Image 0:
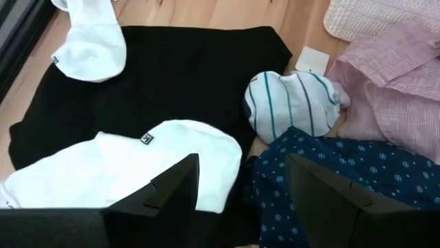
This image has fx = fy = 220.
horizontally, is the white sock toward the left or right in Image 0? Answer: left
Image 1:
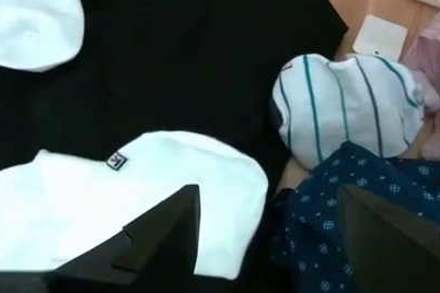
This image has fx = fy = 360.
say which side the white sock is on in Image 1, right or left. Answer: left
